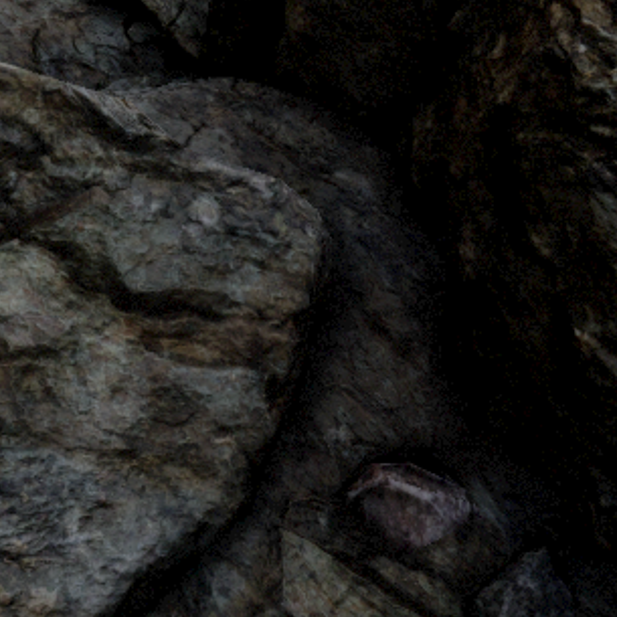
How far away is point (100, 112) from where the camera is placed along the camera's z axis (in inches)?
130

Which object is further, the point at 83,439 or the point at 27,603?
the point at 83,439

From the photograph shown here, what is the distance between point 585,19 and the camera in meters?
2.89

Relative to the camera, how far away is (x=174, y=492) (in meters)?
3.11

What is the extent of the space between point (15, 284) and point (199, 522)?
4.50 feet

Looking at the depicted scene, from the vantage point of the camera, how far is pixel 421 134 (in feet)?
14.7

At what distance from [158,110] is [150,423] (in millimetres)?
2903

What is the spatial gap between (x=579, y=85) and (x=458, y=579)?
242 cm

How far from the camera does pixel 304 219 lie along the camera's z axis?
381 centimetres

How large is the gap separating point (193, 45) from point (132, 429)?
4068mm

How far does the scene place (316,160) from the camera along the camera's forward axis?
5.02m

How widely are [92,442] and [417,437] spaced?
1822 millimetres

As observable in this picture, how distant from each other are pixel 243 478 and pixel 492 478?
1.44m

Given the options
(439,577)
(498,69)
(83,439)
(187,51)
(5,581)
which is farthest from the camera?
(187,51)

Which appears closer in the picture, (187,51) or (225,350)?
(225,350)

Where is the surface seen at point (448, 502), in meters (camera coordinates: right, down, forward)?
(0.77, 1.07, 3.38)

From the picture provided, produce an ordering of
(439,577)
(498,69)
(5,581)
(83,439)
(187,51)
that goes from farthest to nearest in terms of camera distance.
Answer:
(187,51)
(498,69)
(439,577)
(83,439)
(5,581)

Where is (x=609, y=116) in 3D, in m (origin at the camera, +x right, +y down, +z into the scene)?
(1.27, -0.78, 2.81)

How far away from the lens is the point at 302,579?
3168 mm

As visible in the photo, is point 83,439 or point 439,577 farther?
point 439,577

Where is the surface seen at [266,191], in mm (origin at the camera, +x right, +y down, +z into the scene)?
(-214, -596, 3690)

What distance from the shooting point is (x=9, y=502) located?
2747mm

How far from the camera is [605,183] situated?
287cm
